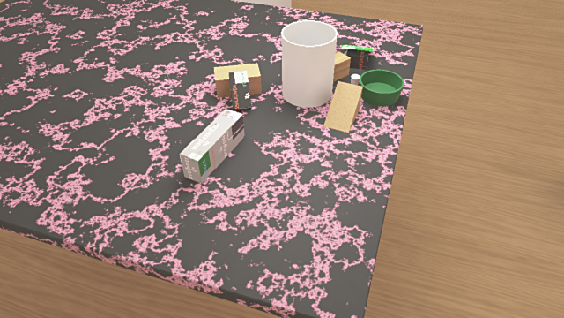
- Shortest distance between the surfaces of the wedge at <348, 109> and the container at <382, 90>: 26 millimeters
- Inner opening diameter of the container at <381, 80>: 93 millimeters
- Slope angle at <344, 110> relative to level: 34°
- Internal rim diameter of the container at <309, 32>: 116 millimeters
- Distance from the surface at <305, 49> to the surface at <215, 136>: 262 millimeters
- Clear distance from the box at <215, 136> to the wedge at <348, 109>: 173 millimeters
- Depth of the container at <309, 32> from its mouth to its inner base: 151 millimeters
